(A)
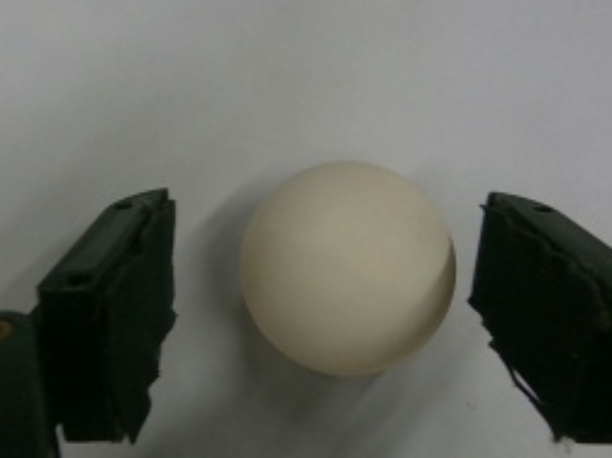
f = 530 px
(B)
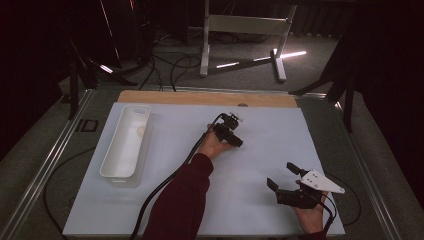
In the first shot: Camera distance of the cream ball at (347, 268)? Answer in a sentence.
Its depth is about 8.4 cm.
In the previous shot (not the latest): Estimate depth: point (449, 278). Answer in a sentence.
I'd say 9.3 cm.
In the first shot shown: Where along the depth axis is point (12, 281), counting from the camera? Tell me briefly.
Depth: 11.1 cm.
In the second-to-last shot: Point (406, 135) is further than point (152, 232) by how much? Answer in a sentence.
It's 5.2 cm farther away.
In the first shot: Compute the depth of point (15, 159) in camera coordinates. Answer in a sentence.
It's roughly 11.8 cm from the lens.
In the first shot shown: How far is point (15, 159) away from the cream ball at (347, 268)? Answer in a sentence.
They're about 8.4 cm apart.
